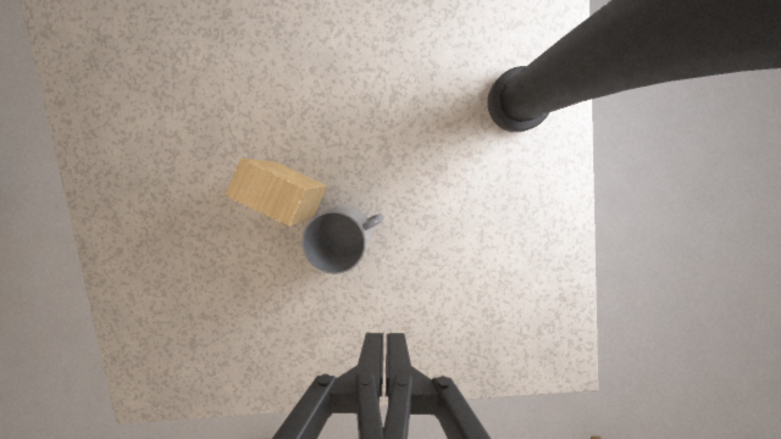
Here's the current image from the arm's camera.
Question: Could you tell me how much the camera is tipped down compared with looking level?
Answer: Approximately 82 degrees.

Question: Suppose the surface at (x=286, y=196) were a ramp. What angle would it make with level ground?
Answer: Approximately 0 degrees.

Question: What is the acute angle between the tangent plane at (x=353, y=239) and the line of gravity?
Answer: Approximately 90 degrees.

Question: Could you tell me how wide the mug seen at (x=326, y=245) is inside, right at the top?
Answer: Approximately 8 cm.

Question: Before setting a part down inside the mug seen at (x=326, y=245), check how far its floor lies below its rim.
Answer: Approximately 9 cm.

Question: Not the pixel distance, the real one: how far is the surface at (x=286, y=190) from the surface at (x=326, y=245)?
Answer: Approximately 15 cm.

